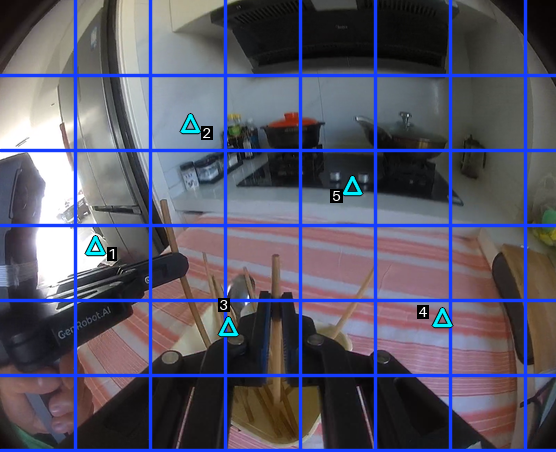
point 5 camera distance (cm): 59.0
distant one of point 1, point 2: point 1
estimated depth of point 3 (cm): 22.0
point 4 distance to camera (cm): 26.7
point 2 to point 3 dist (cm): 84.7
